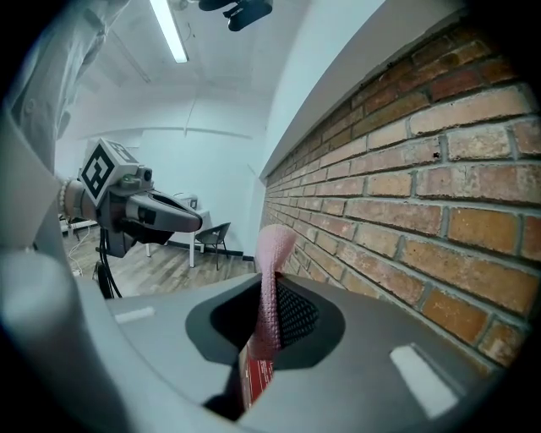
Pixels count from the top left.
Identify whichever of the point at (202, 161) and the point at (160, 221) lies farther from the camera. point at (202, 161)
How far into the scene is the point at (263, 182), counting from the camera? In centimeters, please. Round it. 210
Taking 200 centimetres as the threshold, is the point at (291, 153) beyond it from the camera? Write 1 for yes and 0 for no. 0
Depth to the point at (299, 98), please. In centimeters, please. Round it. 40
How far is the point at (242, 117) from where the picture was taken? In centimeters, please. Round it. 200
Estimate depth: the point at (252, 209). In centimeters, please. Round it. 212
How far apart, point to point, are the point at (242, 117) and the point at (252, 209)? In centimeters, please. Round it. 169
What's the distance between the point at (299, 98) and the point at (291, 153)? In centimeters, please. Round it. 53
